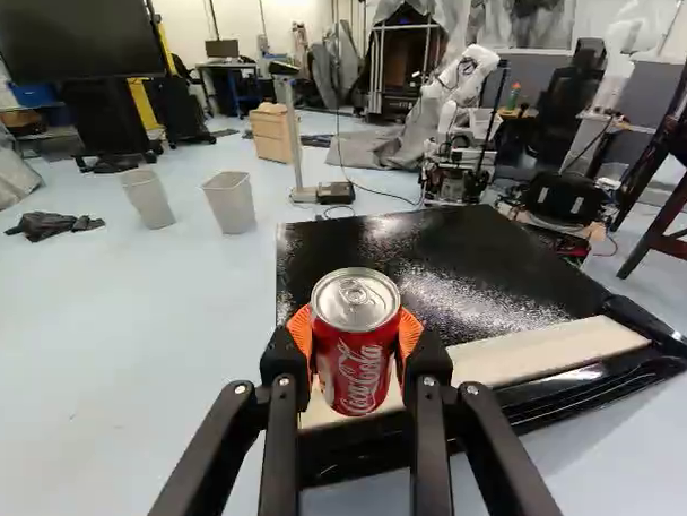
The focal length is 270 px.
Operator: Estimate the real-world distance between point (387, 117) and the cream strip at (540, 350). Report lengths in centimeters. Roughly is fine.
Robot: ~591 centimeters
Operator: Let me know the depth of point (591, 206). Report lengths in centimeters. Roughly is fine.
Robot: ~125 centimeters
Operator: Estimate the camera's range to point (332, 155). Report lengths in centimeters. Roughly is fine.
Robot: ~372 centimeters
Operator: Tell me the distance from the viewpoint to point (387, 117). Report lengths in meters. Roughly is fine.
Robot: ~5.41 meters
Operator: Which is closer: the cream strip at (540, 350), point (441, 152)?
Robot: the cream strip at (540, 350)
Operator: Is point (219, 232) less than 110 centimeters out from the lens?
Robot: no
